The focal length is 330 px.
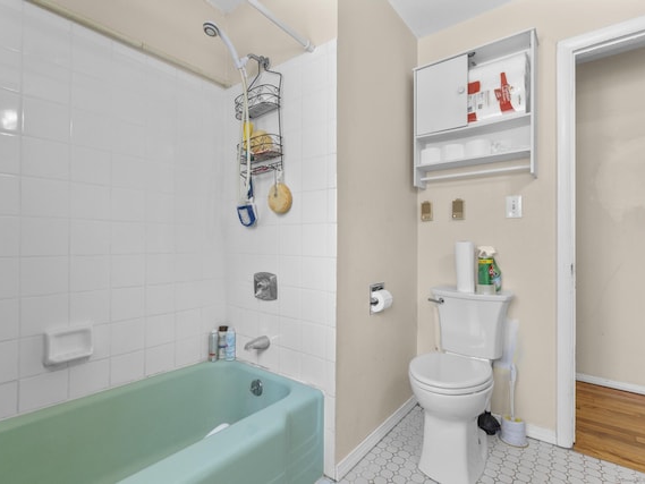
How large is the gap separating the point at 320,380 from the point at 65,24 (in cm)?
179

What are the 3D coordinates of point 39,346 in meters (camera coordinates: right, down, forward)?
(-1.06, 0.39, 1.21)

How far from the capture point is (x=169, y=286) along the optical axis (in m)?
1.63

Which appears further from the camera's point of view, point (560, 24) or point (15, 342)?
point (560, 24)

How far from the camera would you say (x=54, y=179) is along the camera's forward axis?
4.09 ft

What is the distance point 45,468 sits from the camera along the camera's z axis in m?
1.17

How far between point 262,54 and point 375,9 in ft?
2.06

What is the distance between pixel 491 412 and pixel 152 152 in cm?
224

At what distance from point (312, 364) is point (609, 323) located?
225 centimetres

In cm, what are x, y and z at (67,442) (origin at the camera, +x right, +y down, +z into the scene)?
(-96, 75, 123)

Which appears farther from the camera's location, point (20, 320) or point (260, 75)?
point (260, 75)

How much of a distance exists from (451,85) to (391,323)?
1.35 meters

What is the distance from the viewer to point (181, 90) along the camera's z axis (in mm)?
1679

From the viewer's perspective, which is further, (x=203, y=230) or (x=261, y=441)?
(x=203, y=230)

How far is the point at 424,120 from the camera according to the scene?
1944 mm

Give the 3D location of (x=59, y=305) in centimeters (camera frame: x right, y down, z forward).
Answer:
(-102, 24, 126)

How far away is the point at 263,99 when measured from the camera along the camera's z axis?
162cm

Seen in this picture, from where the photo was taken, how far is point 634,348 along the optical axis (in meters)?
2.34

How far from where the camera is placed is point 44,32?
48.1 inches

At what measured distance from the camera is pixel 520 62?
5.81ft

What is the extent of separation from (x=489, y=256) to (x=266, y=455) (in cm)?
145
